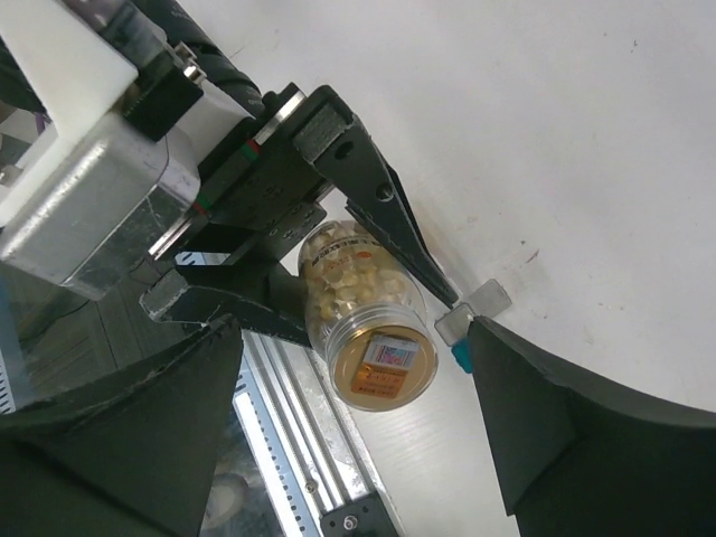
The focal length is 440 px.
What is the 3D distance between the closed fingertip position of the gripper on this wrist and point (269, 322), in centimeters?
5.4

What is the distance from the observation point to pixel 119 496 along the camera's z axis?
0.239 ft

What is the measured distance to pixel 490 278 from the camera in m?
0.42

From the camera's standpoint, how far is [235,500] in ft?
1.57

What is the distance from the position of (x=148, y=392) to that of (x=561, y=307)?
1.258ft

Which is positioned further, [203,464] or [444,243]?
[444,243]

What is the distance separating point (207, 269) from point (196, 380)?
2.76 inches

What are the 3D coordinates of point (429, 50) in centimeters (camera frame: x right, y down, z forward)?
(7.4, -23.6, 46.3)

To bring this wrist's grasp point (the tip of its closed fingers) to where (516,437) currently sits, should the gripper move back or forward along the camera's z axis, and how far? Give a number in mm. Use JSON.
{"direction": "back", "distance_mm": 45}

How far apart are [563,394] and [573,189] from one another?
371 mm

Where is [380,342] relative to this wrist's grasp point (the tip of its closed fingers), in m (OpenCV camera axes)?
(0.009, 0.006, -0.002)

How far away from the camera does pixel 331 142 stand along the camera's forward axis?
13.8 cm

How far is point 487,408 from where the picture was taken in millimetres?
128

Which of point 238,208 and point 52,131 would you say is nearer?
point 52,131

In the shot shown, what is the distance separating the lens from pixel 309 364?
46.9 centimetres

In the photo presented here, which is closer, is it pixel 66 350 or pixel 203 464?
pixel 203 464

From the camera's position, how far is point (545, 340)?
395mm

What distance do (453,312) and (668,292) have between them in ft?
0.59

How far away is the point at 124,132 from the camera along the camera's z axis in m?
0.09

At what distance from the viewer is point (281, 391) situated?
0.48 metres

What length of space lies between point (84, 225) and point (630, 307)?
411mm

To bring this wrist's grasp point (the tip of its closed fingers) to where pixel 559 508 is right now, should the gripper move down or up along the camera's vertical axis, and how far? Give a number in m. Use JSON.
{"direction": "down", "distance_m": 0.028}

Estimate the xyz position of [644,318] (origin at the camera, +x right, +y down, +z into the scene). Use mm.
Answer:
(246, 40, 371)

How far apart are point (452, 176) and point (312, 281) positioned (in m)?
0.29

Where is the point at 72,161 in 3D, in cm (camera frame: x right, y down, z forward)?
(-5.9, -2.3, 8.8)

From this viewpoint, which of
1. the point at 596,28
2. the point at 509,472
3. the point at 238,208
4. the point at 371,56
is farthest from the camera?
the point at 371,56

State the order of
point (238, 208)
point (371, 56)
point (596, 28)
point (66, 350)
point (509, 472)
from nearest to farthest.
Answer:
point (509, 472), point (238, 208), point (596, 28), point (371, 56), point (66, 350)
